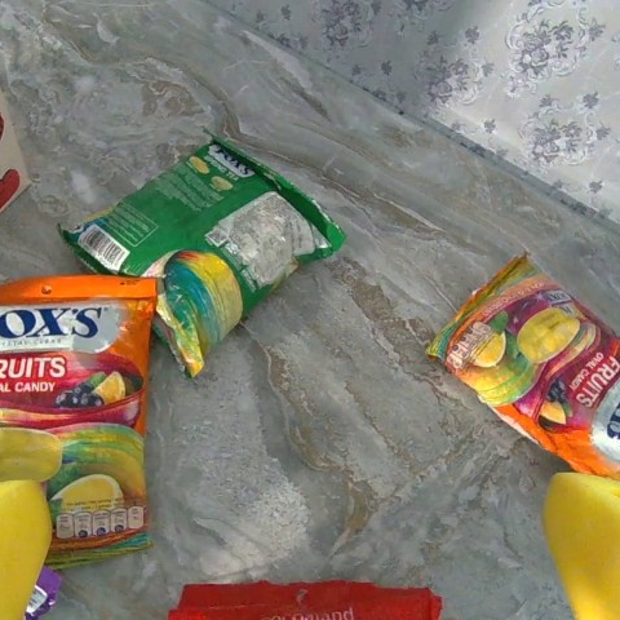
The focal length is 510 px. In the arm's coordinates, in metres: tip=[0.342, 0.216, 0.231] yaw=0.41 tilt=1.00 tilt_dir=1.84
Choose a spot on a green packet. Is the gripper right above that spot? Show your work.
Green packet: pixel (220, 229)
Spot straight below the gripper: (215, 578)
Gap right in the image ~ -0.015 m
Gap up in the image ~ 0.197 m
Image right, in the arm's axes = (cos(yaw), sin(yaw)) = (cos(0.41), sin(0.41)) = (0.917, 0.399)
Image up, in the arm's axes = (-sin(yaw), cos(yaw)) = (-0.399, 0.917)
Move = gap right * image right + gap up * image up = -0.015 * (0.917, 0.399) + 0.197 * (-0.399, 0.917) = (-0.092, 0.175) m
New position = tip + move = (0.342, 0.216) + (-0.092, 0.175) = (0.250, 0.391) m
Length of the move = sqrt((-0.092)**2 + 0.175**2) = 0.198 m
Lined up (within 0.02 m)? 0.198 >= 0.02, so no
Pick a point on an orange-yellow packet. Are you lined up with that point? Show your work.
Orange-yellow packet: pixel (570, 384)
Spot straight below the gripper: (215, 578)
Gap right in the image ~ 0.228 m
Gap up in the image ~ 0.115 m
Image right, in the arm's axes = (cos(yaw), sin(yaw)) = (cos(0.41), sin(0.41)) = (0.917, 0.399)
Image up, in the arm's axes = (-sin(yaw), cos(yaw)) = (-0.399, 0.917)
Move = gap right * image right + gap up * image up = 0.228 * (0.917, 0.399) + 0.115 * (-0.399, 0.917) = (0.163, 0.196) m
New position = tip + move = (0.342, 0.216) + (0.163, 0.196) = (0.505, 0.412) m
Length of the move = sqrt(0.163**2 + 0.196**2) = 0.255 m
Lined up (within 0.02 m)? 0.255 >= 0.02, so no
